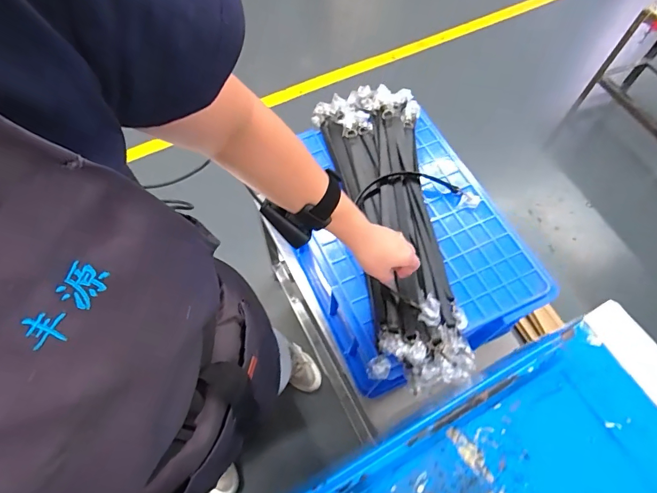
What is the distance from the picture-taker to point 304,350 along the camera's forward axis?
129.6 centimetres

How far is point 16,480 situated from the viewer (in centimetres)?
16.4

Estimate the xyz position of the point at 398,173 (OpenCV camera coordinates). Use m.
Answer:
(0.130, -0.136, 0.755)

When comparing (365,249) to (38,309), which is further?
(365,249)

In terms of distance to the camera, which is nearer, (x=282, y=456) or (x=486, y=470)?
(x=486, y=470)

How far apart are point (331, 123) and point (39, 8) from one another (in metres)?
0.726

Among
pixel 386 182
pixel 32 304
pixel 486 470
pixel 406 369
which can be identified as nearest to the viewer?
pixel 32 304

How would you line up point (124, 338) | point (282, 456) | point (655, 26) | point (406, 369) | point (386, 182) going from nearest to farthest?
point (124, 338)
point (406, 369)
point (386, 182)
point (282, 456)
point (655, 26)

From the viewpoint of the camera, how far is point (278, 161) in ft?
1.260

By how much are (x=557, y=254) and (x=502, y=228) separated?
1.064m

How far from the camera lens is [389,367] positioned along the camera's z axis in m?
0.609

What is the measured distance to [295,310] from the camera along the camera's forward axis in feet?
4.250

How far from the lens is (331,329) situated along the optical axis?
0.852 m

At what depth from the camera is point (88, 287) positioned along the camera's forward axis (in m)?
0.159

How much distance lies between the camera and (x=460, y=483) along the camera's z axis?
1.286 ft

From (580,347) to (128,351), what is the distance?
1.565ft

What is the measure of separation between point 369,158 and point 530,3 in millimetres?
2179

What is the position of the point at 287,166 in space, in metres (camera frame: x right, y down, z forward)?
(-0.040, -0.078, 0.391)

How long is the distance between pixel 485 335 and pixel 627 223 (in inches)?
65.39

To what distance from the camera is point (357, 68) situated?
1977 mm

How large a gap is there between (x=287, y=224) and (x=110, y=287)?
1.036 feet

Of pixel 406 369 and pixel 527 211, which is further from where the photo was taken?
pixel 527 211

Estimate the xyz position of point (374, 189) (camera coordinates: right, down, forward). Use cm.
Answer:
(8.5, -10.7, 76.0)
